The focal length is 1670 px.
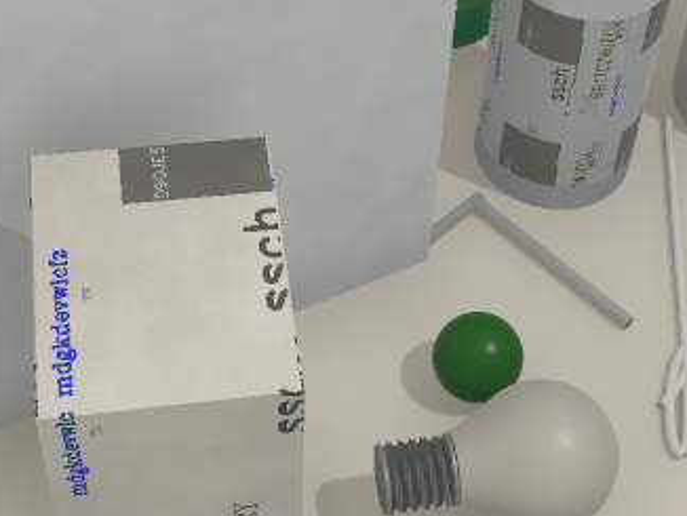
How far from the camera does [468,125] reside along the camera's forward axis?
2.367 feet

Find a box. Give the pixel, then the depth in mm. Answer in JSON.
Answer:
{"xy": [169, 397], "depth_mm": 448}

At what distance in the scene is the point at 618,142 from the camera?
67.0 centimetres

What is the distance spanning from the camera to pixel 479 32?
740 mm

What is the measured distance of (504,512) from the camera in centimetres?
57.5

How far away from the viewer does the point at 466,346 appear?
61.2 cm

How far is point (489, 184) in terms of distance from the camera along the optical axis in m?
0.701

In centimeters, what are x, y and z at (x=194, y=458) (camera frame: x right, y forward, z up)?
(-4.1, 47.0, -5.5)

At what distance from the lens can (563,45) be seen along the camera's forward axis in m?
0.618

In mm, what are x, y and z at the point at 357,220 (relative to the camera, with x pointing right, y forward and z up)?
(5, 631, 14)

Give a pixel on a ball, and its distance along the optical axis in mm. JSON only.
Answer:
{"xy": [477, 356], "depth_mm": 610}

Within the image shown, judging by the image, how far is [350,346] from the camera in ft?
2.132

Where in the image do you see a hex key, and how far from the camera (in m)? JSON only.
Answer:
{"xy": [534, 251], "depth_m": 0.674}
